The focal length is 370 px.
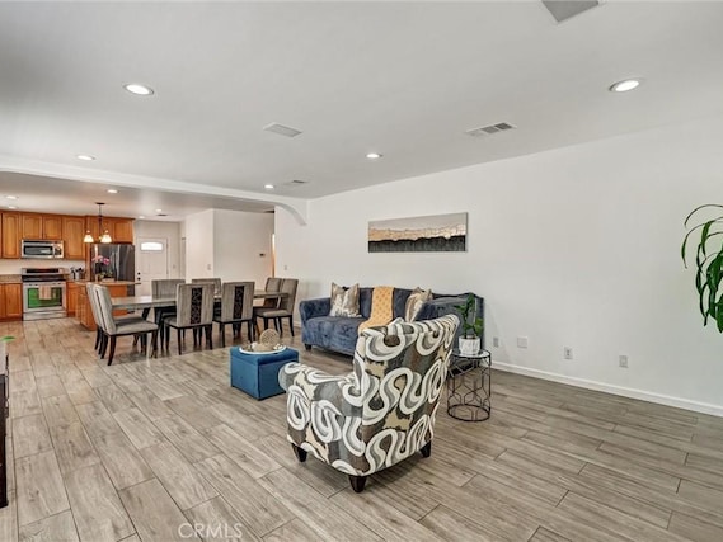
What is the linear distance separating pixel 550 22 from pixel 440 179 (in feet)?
10.6

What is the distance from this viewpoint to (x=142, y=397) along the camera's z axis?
144 inches

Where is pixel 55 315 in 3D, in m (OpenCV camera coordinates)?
(-6.89, 1.00, 8.70)

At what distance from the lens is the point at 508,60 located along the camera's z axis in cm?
221

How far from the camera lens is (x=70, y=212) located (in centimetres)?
897

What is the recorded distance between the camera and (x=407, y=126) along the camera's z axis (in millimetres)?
3333

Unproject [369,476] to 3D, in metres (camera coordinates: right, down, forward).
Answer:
(0.05, 1.27, 2.30)

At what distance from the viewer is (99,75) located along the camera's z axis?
8.04 feet

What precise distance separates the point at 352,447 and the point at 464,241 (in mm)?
3356

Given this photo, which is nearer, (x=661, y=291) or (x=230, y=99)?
(x=230, y=99)

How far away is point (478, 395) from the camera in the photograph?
3.67 metres

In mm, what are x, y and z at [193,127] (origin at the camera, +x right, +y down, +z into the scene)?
(-1483, -1274, 3380)

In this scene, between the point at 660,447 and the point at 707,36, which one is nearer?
the point at 707,36

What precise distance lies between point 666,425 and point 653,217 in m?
1.81

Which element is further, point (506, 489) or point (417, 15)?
point (506, 489)

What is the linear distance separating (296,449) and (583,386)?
3.02 m

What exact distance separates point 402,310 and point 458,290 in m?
0.79

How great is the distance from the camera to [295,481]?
7.42 feet

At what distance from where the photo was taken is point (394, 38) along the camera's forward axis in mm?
2009

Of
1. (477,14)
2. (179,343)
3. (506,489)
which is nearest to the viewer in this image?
(477,14)

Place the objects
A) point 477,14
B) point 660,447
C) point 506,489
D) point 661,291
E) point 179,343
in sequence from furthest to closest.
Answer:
point 179,343 > point 661,291 > point 660,447 > point 506,489 > point 477,14

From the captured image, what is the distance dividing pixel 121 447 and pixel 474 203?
14.1 ft

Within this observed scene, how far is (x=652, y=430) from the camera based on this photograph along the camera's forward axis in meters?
2.82
